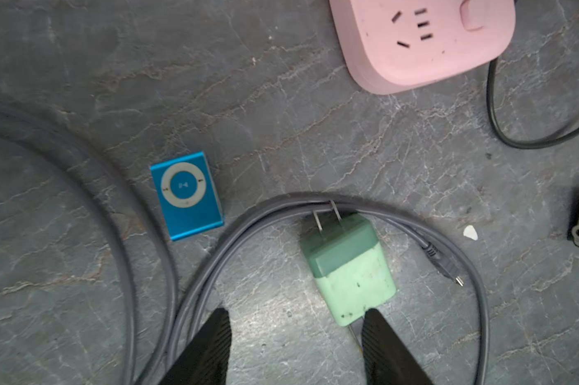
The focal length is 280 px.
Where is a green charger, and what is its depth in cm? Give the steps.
Location: (342, 249)
Opposite edges: (316, 283), (383, 253)
Size in pixels = sqrt((383 - 316)^2 + (283 - 253)^2) = 73 px
Physical size ≈ 4.0 cm
Depth = focal length * physical size / size in pixels = 280 * 4.0 / 73 = 15.3 cm
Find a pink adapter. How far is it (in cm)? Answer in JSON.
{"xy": [424, 22], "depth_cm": 14.7}
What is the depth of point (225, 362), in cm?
8.5
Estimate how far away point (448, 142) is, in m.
0.19
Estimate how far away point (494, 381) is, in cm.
20.2
